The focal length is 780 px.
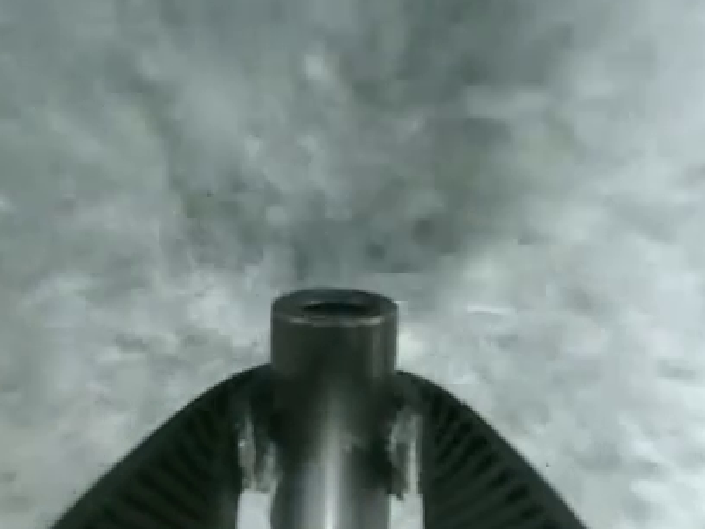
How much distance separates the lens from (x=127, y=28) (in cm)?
12.7

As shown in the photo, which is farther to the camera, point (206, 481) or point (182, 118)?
point (182, 118)

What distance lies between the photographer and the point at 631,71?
0.134 m

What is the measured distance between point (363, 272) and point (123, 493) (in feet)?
0.206

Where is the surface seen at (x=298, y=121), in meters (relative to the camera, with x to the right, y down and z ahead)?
(-0.009, -0.024, 0.133)

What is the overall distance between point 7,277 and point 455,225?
79 mm

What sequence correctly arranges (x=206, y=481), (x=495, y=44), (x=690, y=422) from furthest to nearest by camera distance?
(x=690, y=422) → (x=495, y=44) → (x=206, y=481)

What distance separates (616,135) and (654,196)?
1.4cm

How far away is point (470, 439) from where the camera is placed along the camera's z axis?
0.106 m

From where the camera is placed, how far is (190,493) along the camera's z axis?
0.095m

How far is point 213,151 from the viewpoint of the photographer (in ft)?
0.440

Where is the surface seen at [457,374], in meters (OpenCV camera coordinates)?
(0.020, 0.021, 0.149)

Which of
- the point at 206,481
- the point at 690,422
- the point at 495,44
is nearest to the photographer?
the point at 206,481

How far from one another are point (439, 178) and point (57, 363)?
77mm

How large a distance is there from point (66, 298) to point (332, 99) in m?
0.059

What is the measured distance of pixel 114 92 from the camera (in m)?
0.130

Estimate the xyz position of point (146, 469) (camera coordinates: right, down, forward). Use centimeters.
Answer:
(-2.5, 2.5, 9.6)

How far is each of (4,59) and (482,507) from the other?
10.1 centimetres

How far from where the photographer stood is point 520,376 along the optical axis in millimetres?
150

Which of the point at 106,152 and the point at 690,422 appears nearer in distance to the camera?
the point at 106,152

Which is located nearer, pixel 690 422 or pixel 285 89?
pixel 285 89

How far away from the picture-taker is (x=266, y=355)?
0.478ft

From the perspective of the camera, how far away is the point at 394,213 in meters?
0.139
